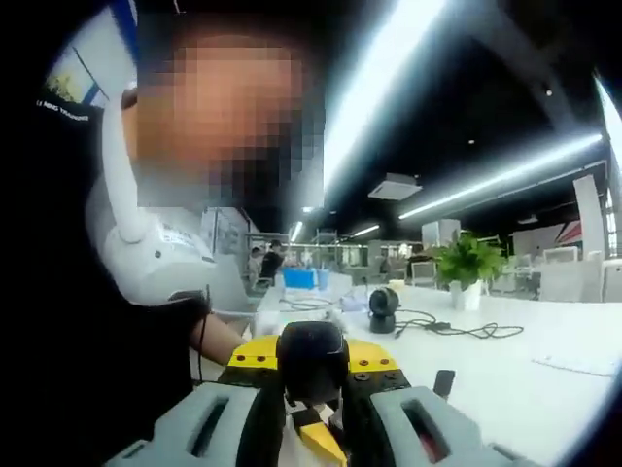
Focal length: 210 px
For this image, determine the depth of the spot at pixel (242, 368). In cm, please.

It's 7.0 centimeters away.

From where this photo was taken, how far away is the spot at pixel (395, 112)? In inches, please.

Roughly 84.3 inches.

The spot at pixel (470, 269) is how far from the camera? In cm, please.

It's roughly 65.5 centimeters from the lens.

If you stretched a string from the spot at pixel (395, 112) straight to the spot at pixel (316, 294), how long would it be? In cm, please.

234.7 centimeters or so.

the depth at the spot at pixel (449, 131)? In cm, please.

221.3 centimeters.

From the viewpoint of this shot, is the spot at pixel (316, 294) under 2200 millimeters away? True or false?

True

